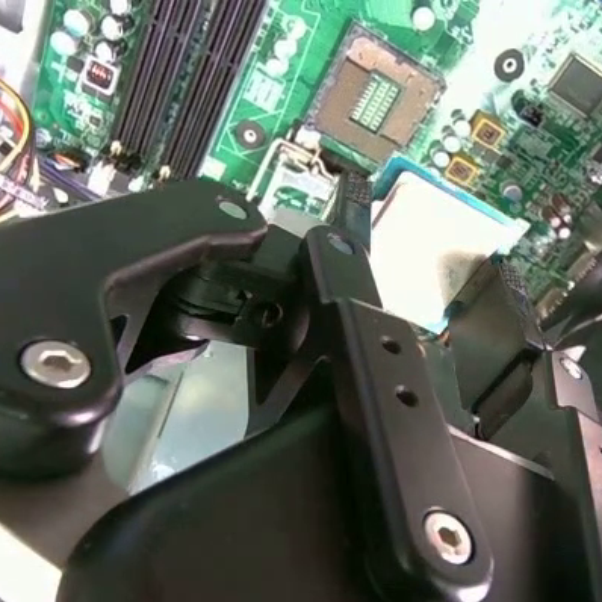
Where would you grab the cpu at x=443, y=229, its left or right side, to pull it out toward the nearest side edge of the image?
Right
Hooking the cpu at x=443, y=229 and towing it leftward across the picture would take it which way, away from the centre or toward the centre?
Toward the centre
